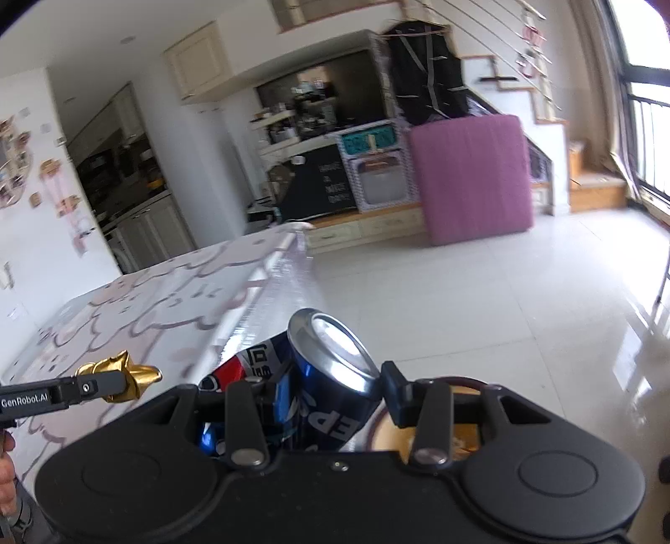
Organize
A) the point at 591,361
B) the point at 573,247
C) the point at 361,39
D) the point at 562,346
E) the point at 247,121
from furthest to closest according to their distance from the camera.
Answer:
the point at 247,121
the point at 361,39
the point at 573,247
the point at 562,346
the point at 591,361

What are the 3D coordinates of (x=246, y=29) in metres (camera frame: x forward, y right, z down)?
(1.507, -0.650, -1.790)

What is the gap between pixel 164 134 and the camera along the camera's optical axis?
80.78 inches

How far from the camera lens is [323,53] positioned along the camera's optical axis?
1843mm

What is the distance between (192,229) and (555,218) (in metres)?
2.924

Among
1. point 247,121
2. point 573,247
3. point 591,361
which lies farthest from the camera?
point 247,121

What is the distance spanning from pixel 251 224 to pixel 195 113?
111.1 centimetres

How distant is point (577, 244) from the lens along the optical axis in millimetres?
1511

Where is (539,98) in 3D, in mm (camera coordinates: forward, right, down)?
(1483, 1298, -1286)

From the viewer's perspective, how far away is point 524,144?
4.978 feet

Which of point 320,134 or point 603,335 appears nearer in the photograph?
point 603,335

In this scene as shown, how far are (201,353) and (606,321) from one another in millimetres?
1473

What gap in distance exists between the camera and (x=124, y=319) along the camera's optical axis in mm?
556

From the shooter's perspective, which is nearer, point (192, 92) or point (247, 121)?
point (192, 92)

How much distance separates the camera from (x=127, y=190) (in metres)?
2.985

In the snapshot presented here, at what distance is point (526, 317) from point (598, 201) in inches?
56.35

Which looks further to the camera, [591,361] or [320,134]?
[320,134]

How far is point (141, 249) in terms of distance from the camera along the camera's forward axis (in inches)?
110.20

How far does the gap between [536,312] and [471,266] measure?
21.00 inches

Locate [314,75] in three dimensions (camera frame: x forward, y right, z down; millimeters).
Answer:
(2049, -222, -1707)

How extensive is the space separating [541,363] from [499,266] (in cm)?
72.9

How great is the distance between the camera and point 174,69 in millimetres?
1704

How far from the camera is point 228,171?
2436 mm
